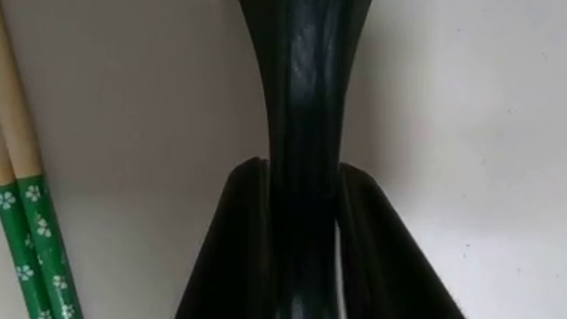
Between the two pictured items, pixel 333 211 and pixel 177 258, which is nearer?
pixel 333 211

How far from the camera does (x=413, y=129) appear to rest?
0.155 meters

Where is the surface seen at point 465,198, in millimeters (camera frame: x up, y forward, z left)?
(-13, 162, -60)

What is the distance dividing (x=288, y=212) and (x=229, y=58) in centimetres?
6.2

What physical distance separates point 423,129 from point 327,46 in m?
0.062

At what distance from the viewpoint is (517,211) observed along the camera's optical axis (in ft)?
0.541

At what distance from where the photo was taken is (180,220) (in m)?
0.164

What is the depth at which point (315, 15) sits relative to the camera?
0.339ft

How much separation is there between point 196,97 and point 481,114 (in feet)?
0.295

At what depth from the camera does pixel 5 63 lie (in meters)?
0.143

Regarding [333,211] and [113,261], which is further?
[113,261]

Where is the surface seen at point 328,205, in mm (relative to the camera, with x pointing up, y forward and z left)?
(-11, 116, -11)

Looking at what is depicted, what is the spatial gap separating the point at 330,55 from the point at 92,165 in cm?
9.2

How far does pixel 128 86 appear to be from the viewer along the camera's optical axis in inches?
6.06

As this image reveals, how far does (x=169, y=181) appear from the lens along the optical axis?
16.1 centimetres

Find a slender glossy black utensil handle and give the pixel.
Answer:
[305,58]

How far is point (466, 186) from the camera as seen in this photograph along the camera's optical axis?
0.161m
